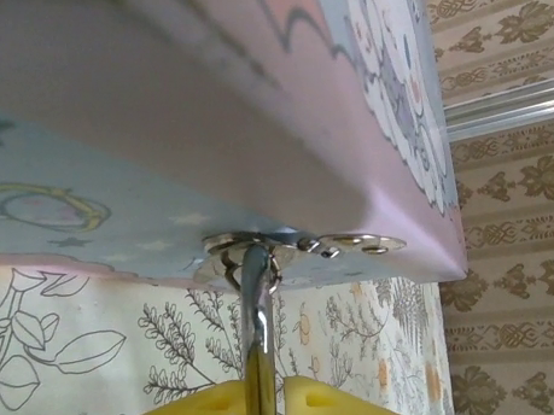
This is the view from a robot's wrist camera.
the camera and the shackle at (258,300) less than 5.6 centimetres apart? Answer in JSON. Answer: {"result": false}
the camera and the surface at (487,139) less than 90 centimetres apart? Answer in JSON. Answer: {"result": true}
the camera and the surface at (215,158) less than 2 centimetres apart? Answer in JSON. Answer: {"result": false}
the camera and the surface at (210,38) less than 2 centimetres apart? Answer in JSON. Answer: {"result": false}
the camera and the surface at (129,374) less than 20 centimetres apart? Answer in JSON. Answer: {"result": true}
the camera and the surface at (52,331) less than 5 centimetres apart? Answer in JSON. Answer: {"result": false}
